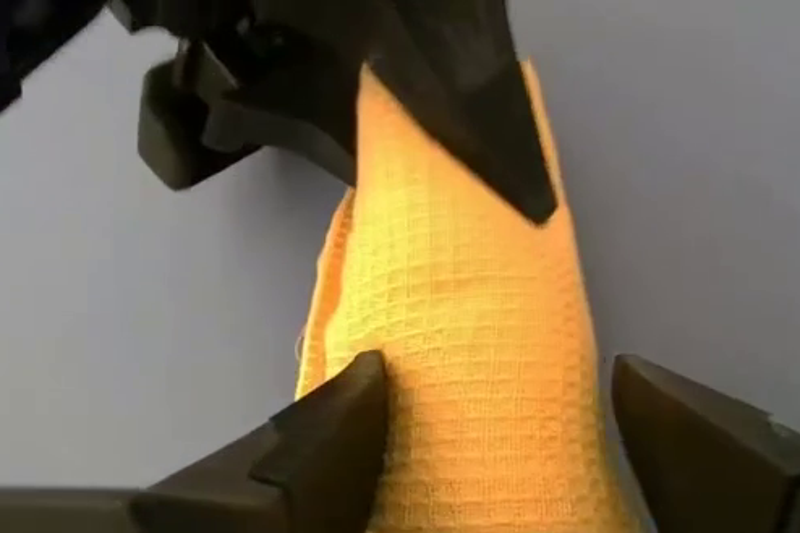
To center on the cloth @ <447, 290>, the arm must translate left.
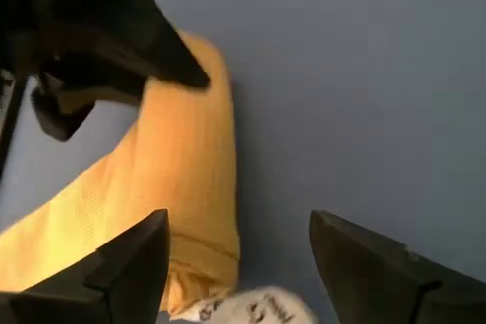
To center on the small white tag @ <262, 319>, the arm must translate right.
